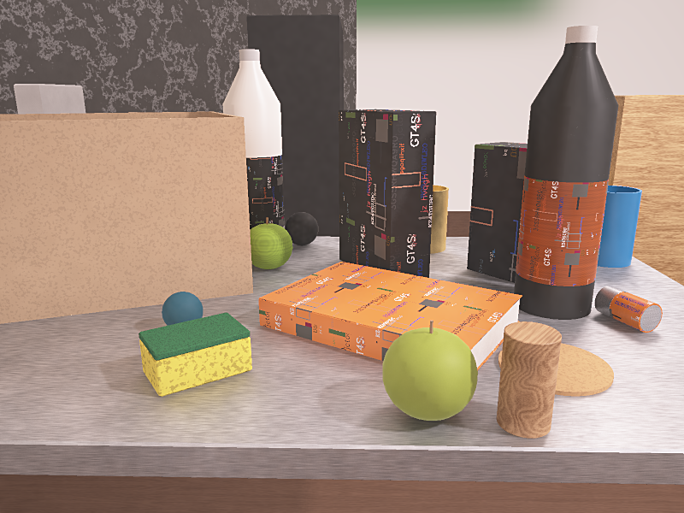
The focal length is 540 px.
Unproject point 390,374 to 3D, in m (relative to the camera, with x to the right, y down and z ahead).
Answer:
(0.036, 0.089, 0.409)

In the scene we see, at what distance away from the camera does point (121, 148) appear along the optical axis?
60.2cm

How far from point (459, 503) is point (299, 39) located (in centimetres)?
150.8

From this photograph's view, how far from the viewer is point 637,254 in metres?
2.559

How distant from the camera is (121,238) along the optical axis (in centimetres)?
62.7

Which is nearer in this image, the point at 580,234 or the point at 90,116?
the point at 580,234

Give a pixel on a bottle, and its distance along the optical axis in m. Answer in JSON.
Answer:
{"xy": [566, 183], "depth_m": 0.571}

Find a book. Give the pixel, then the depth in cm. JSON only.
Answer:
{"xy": [386, 309], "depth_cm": 55.7}

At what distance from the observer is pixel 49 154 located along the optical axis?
0.580 metres

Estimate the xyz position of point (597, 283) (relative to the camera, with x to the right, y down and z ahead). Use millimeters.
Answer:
(344, 36, 730)

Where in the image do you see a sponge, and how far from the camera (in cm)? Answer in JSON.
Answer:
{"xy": [195, 352], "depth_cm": 46.4}

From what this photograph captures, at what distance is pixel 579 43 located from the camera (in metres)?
0.558

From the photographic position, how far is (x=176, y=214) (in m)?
0.641

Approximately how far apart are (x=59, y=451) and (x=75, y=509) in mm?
1297

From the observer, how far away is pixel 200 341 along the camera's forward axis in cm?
46.8

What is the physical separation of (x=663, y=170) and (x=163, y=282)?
248.0 centimetres

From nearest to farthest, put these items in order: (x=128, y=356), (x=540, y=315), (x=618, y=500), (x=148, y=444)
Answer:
(x=148, y=444) → (x=128, y=356) → (x=540, y=315) → (x=618, y=500)

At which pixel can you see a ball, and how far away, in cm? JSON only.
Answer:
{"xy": [181, 308], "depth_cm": 56.3}

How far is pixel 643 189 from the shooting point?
8.113ft

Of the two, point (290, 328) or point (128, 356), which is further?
point (290, 328)

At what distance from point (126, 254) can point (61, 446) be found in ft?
0.915
